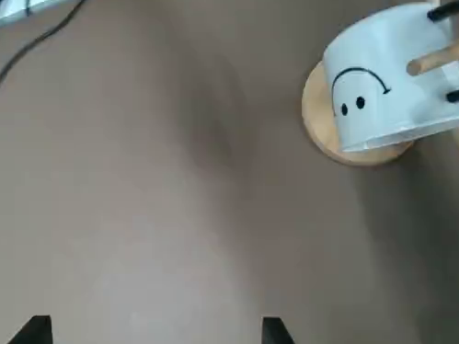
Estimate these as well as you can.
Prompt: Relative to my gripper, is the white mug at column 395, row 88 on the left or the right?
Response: That's right.

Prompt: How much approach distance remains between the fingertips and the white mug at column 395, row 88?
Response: 11.0 cm or so.

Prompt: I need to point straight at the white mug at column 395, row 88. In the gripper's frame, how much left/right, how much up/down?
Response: It's 15.8 cm to the right and 12.0 cm up in the gripper's frame.

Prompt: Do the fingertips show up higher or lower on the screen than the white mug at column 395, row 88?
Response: The fingertips are lower in the frame.

